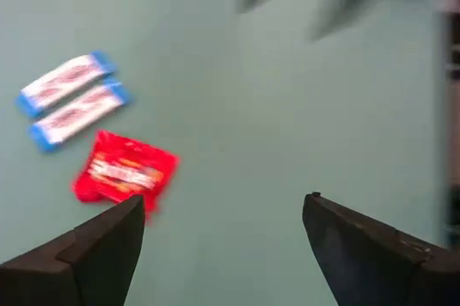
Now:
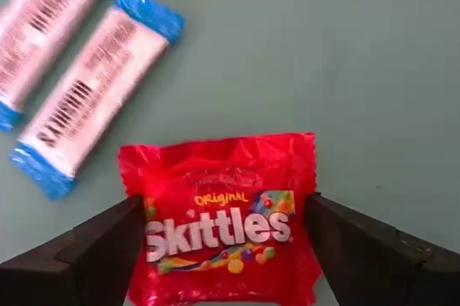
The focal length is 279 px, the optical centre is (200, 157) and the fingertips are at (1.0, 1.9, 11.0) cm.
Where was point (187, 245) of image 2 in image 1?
[109, 173]
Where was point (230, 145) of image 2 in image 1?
[143, 146]
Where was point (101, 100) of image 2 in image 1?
[83, 117]
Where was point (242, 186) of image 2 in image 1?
[142, 162]
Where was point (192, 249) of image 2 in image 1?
[110, 176]
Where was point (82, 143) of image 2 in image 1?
[70, 130]
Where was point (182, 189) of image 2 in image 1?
[117, 153]
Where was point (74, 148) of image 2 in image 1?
[64, 131]
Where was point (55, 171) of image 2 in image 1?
[50, 139]
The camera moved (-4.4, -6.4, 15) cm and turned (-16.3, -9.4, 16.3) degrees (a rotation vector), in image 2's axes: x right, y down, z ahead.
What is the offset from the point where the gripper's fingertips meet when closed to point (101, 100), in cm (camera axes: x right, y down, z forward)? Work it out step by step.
Same point in image 1: (83, 117)
Lens distortion: small
Without the rotation = (83, 117) rotated by (16.3, 9.4, -16.3) degrees = (110, 66)
Parallax in y = 66 - 100 = -34 px
Pixels from centre = 66 - 157 = -91 px
Depth = (focal length · move down - pixels from centre · move ahead) / parallax = (279 · (-6.4) - (-91) · 15) / (-34) = (-1785.6 - (-1365)) / (-34) = -420.6 / (-34) = 12.4 cm
Right of the camera = (x - centre x) · depth / focal length = (101 - 200) · 12.4 / 279 = -4.4 cm
Down from the camera = (y - centre y) · depth / focal length = (100 - 157) · 12.4 / 279 = -2.5 cm
Offset = (right, down, depth) - fingertips = (-4.4, -2.5, 12.4) - (1.0, 1.9, 11.0) = (-5.4, -4.4, 1.4) cm
Between the fingers? no
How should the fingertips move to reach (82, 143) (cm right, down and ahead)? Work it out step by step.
Same point in image 1: (70, 130)
Lens distortion: small
Without the rotation = (70, 130) rotated by (16.3, 9.4, -16.3) degrees = (104, 83)
Parallax in y = 83 - 143 = -60 px
Pixels from centre = 83 - 157 = -74 px
Depth = (focal length · move down - pixels from centre · move ahead) / parallax = (279 · (-6.4) - (-74) · 15) / (-60) = (-1785.6 - (-1110)) / (-60) = -675.6 / (-60) = 11.3 cm
Right of the camera = (x - centre x) · depth / focal length = (82 - 200) · 11.3 / 279 = -4.8 cm
Down from the camera = (y - centre y) · depth / focal length = (143 - 157) · 11.3 / 279 = -0.6 cm
Offset = (right, down, depth) - fingertips = (-4.8, -0.6, 11.3) - (1.0, 1.9, 11.0) = (-5.8, -2.5, 0.3) cm
Between the fingers? no
